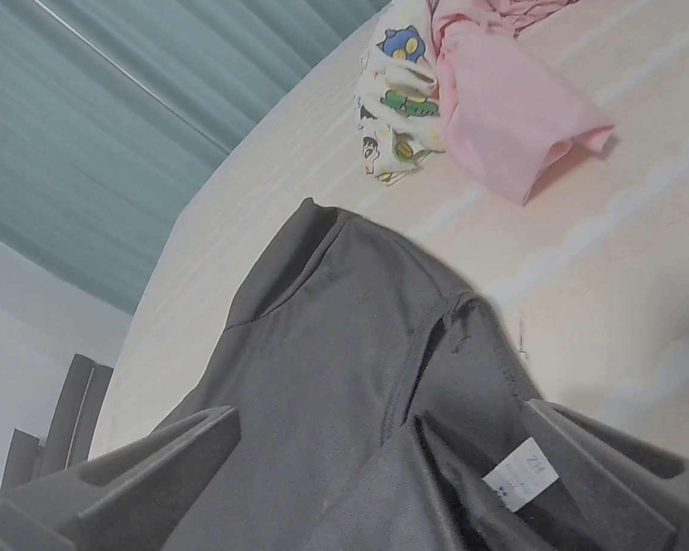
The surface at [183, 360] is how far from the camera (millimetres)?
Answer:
Estimated at 433 mm.
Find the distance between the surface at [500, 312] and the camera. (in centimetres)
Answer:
It's roughly 14.9 cm from the lens.
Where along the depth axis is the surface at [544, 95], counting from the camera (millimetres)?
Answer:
Around 137 mm.
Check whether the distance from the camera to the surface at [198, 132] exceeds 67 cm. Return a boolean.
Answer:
True
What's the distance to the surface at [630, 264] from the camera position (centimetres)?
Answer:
Maybe 10.9 cm.
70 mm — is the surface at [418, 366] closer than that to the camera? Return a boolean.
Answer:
False
